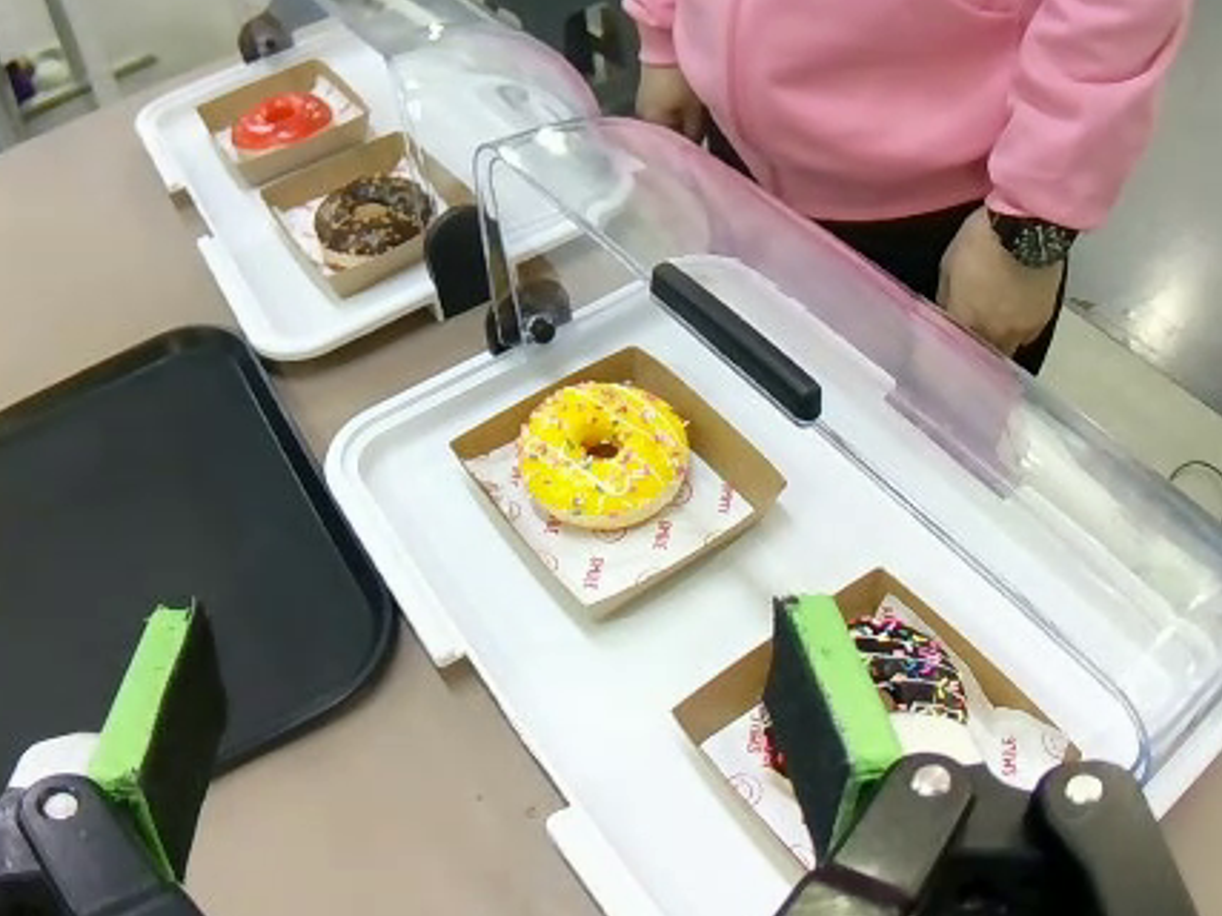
> Hooking the red-glazed donut seen at (287, 118) and towing it rightward across the picture would take it which way, toward the centre or away from the centre?
toward the centre
> The chocolate donut seen at (370, 216) would vanish from the frame earliest under a pan in which direction, right or left?
right
> If the chocolate donut seen at (370, 216) were dragged vertically to the bottom of the photo, would the bottom-right quarter contain it?
no
